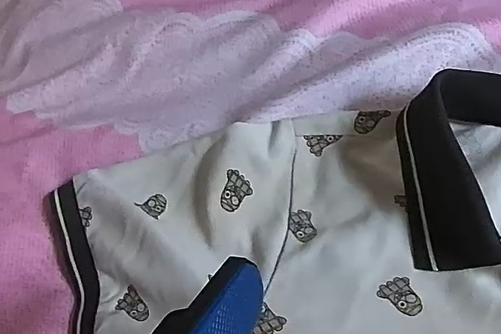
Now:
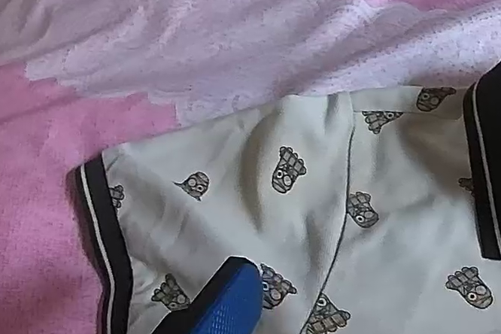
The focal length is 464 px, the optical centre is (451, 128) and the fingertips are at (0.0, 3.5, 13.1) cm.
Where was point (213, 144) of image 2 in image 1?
[171, 169]
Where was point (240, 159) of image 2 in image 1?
[193, 181]
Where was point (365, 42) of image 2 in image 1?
[309, 71]
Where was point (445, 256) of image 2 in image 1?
[379, 267]
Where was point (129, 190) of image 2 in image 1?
[96, 211]
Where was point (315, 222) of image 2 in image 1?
[260, 237]
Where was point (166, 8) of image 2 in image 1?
[133, 45]
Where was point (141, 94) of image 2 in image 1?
[109, 124]
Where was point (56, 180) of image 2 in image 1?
[36, 204]
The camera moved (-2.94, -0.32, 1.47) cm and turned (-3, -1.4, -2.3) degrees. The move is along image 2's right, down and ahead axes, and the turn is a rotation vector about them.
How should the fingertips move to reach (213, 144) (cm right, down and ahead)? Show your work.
In image 1: (171, 169)
Lens distortion: too large to triangulate
Depth ≈ 20.7 cm
Right of the camera ≈ -11.7 cm
Down from the camera ≈ 0.8 cm
From the fingertips = (right, down, depth) − fingertips = (-11.7, 0.8, 20.7) − (0.0, 3.5, 13.1) = (-11.7, -2.7, 7.6) cm
Would closing now pinch that exact spot? no
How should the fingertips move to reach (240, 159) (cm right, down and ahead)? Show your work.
In image 1: (193, 181)
Lens distortion: too large to triangulate
Depth ≈ 20.5 cm
Right of the camera ≈ -10.1 cm
Down from the camera ≈ 1.5 cm
From the fingertips = (right, down, depth) − fingertips = (-10.1, 1.5, 20.5) − (0.0, 3.5, 13.1) = (-10.1, -2.0, 7.4) cm
Would closing now pinch that exact spot? no
